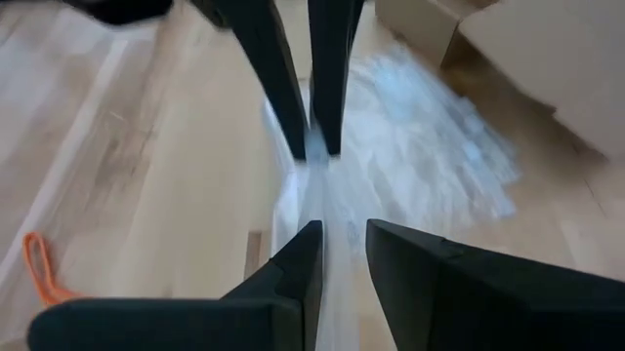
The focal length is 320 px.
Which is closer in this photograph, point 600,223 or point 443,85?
point 600,223

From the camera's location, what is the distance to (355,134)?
26.7 cm

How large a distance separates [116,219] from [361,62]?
25.6 centimetres

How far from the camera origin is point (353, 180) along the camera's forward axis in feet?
0.802

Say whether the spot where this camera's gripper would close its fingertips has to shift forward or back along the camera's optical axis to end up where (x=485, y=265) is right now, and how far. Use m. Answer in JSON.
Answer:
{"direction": "back", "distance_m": 0.053}

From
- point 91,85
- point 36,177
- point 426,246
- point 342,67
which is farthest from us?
point 91,85

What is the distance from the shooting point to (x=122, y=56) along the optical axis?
1.113ft

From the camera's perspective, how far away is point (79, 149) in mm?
275

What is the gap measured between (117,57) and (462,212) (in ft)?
1.225

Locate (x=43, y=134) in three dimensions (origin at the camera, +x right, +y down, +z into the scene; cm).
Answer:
(-24.8, -4.0, 28.6)

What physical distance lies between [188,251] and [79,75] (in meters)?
0.246

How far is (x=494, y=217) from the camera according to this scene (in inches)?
8.83

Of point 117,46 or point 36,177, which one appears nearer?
point 36,177

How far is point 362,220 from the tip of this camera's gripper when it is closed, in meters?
0.122

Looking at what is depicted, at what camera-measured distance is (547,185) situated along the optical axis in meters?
0.236

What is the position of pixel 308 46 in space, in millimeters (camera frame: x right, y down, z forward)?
(-7, -138, 333)

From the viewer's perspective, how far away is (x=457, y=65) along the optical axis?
304mm

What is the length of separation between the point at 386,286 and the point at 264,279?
38mm

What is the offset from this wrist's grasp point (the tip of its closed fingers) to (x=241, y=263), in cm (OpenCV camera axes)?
(-6.1, 4.1, 10.7)

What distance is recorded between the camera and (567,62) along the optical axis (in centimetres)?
24.0

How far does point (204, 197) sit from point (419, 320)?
0.209 metres

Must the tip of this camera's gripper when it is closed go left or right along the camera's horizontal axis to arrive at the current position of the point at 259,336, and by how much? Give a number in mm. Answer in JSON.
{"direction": "left", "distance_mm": 17}

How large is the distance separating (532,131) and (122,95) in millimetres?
376

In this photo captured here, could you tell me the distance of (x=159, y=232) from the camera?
0.759ft

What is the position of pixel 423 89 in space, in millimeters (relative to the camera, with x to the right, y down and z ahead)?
(99, -81, 288)

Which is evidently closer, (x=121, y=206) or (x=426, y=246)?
(x=426, y=246)

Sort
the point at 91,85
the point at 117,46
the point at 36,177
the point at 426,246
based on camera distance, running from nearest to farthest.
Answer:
1. the point at 426,246
2. the point at 36,177
3. the point at 91,85
4. the point at 117,46
